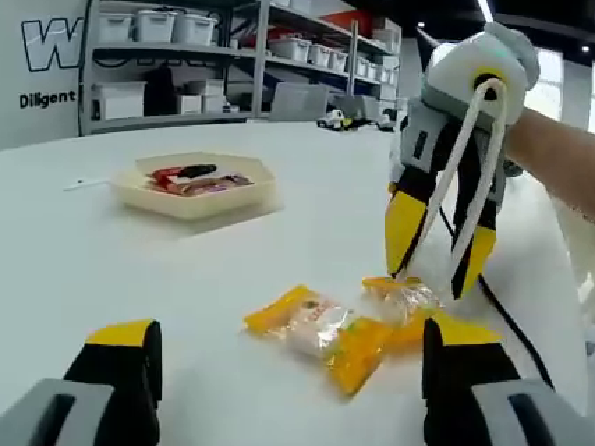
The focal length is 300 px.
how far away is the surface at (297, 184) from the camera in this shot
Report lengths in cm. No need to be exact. 45 cm
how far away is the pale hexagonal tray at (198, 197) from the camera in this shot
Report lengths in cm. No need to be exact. 28 cm
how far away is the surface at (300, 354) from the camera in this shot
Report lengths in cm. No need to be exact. 15 cm
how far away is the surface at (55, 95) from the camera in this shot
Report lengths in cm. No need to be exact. 160 cm
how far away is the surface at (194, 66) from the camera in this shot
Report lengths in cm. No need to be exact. 243 cm
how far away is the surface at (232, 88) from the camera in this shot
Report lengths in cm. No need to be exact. 274 cm
